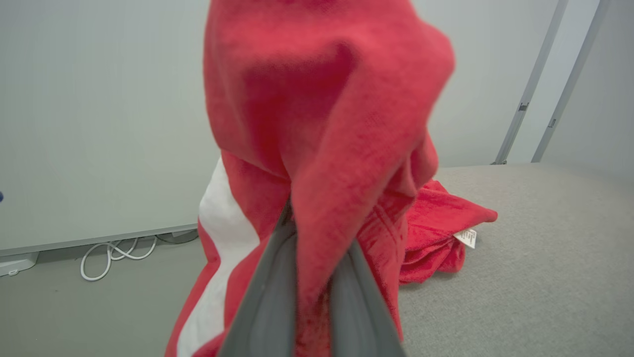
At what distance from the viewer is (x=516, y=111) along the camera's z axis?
1.045 meters

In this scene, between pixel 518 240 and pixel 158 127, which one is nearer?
pixel 518 240

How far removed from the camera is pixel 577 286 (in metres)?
0.268

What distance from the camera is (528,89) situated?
100.6 centimetres

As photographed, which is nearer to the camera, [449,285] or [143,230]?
[449,285]

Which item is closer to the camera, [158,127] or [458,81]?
[158,127]

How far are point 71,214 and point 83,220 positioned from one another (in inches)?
1.28

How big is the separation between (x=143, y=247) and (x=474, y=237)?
890mm

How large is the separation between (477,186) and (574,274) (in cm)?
23.3

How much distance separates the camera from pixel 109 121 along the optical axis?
56.6 cm

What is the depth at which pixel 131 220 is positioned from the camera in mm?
690

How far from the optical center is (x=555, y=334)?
21.8 cm

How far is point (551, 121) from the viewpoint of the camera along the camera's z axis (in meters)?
0.992

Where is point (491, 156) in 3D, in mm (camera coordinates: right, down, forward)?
(841, -96, 1132)

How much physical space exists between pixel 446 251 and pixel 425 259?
0.027 meters

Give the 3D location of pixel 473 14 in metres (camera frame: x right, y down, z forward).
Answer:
(0.513, -0.526, 0.756)

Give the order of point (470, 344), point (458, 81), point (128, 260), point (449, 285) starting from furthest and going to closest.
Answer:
point (458, 81), point (128, 260), point (449, 285), point (470, 344)

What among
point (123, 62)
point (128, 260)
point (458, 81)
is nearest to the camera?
point (123, 62)

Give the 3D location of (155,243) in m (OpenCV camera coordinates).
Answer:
(-0.520, 0.217, 0.777)

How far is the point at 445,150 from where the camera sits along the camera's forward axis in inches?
39.09

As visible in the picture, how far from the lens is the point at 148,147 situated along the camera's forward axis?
2.043 ft

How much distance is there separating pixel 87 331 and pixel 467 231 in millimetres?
792

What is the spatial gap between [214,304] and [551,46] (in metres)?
1.430
